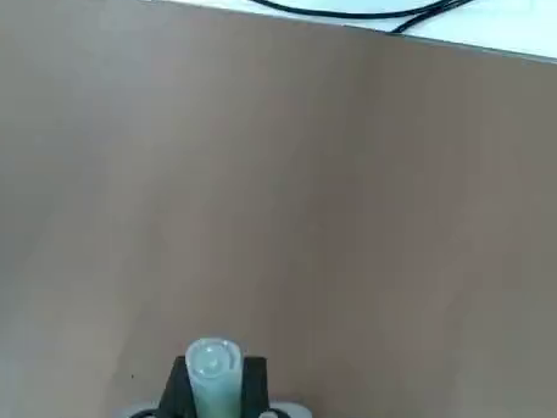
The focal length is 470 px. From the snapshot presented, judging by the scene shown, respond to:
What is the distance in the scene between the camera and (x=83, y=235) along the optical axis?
349 mm

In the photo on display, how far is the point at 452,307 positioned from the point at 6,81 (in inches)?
15.91

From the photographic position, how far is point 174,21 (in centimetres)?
41.2

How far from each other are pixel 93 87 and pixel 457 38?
0.307m

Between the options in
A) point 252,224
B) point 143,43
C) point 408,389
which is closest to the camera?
point 408,389

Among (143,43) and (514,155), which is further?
(143,43)

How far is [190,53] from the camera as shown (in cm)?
40.0

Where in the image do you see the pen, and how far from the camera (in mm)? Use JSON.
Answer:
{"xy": [213, 402], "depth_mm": 133}

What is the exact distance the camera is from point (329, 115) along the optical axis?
0.376m

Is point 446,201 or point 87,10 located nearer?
point 446,201

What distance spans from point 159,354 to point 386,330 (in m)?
0.156

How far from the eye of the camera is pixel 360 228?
0.344 m

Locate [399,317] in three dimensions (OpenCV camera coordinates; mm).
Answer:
(81, 73, 323)

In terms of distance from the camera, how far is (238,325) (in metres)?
0.324

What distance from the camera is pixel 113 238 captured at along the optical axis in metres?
0.347

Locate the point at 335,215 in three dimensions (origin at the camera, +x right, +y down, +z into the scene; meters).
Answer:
(0.041, 0.005, 0.348)

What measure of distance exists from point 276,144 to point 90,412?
233 mm

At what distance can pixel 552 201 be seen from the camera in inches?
13.63
